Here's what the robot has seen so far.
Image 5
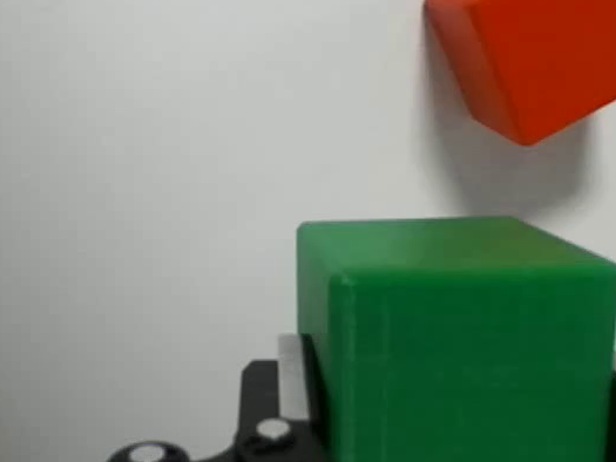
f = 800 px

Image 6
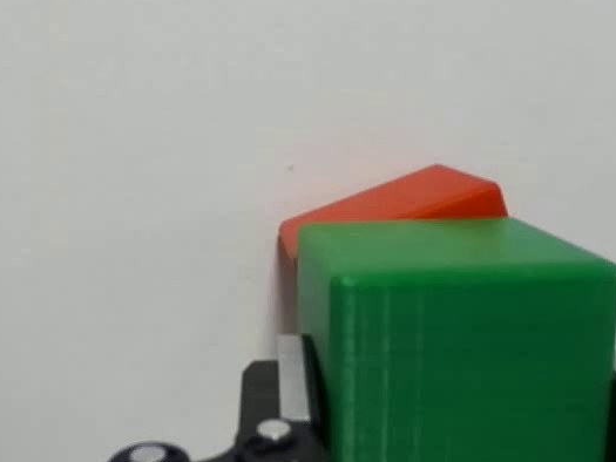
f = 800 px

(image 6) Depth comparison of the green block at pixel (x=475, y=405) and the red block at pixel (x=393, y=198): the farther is the red block.
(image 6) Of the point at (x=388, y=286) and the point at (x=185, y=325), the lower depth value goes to the point at (x=388, y=286).
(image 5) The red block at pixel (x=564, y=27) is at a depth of 244 mm.
